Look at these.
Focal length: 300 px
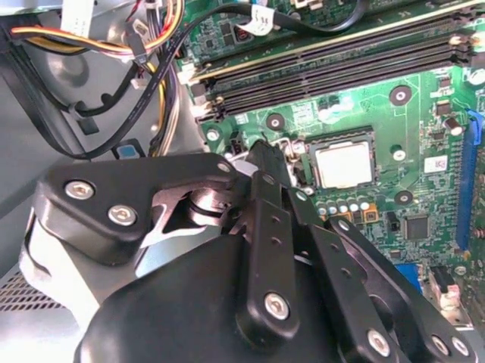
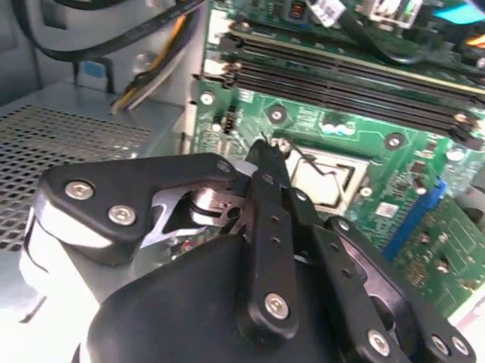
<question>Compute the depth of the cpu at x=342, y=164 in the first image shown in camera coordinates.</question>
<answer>7.8 inches</answer>
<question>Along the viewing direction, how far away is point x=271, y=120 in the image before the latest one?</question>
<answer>7.7 inches</answer>
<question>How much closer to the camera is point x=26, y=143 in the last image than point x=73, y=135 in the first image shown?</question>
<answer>4.0 inches</answer>
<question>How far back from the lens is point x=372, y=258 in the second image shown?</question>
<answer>4.2 inches</answer>
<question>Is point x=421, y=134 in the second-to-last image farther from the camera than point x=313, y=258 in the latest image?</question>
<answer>Yes</answer>
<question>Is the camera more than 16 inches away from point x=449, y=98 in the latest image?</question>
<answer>No</answer>
